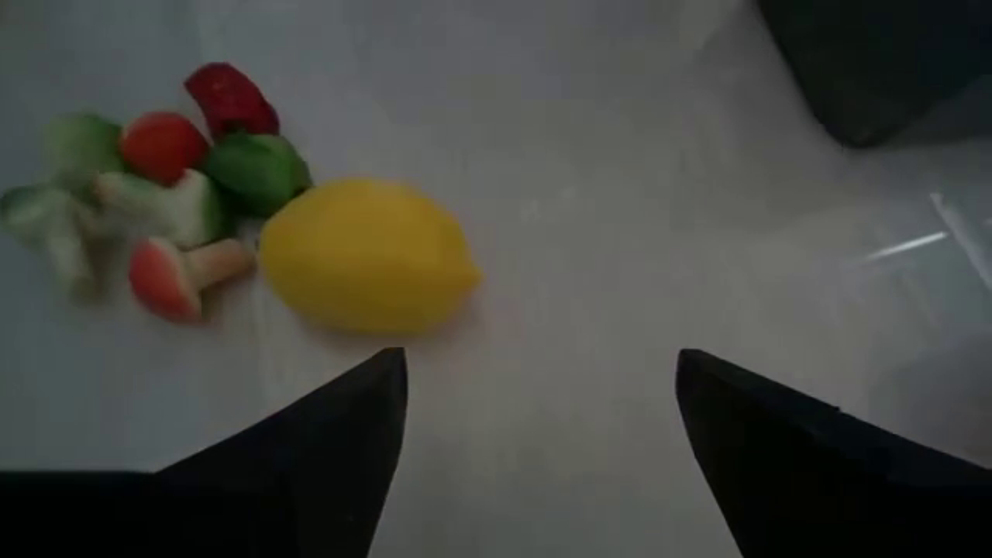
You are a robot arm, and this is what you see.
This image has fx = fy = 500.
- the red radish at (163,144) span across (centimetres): 2.6
